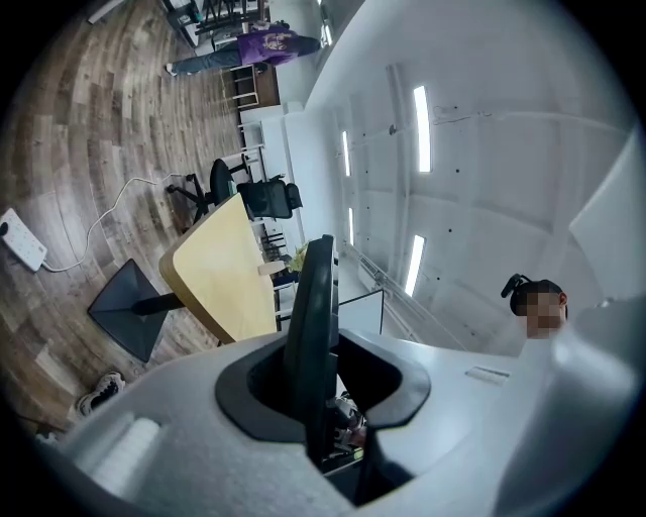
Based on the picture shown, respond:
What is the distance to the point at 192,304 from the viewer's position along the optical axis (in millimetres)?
227

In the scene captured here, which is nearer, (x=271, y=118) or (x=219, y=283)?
(x=219, y=283)

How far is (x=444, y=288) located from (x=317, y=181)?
201.80 inches

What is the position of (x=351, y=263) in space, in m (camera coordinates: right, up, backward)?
(1.155, -0.230, -5.999)

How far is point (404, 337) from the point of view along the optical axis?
10.117ft

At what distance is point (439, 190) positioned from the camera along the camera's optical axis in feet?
8.138

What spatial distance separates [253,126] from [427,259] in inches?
266.23

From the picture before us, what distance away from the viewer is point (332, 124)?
4526 millimetres

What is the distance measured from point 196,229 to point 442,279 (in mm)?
4012

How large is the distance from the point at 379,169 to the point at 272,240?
4231mm

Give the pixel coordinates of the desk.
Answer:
(223, 274)

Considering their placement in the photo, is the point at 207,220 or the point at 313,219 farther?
the point at 313,219

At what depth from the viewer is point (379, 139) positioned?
3.389 metres

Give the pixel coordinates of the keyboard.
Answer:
(310, 334)

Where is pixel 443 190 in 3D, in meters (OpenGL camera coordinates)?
(2.378, 1.321, -2.399)

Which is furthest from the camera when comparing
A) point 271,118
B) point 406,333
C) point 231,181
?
point 271,118

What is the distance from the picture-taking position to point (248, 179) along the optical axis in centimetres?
405.4

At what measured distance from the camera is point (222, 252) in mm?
377

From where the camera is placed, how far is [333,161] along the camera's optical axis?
506.1 cm
